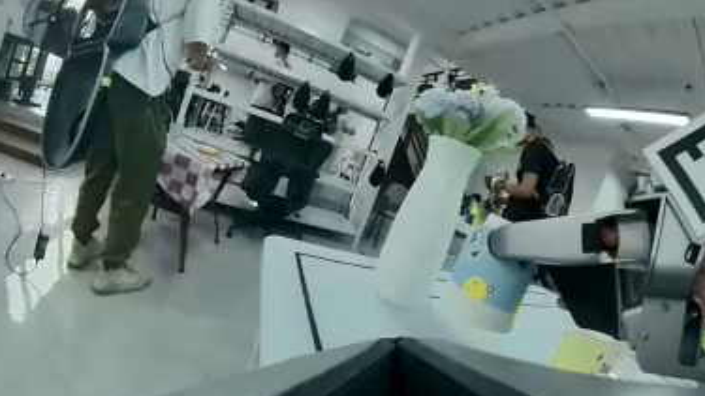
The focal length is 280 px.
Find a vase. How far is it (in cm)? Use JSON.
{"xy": [414, 250], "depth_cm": 37.3}
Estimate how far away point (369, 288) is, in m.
0.41
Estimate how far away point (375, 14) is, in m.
3.02
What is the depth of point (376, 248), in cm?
328.7
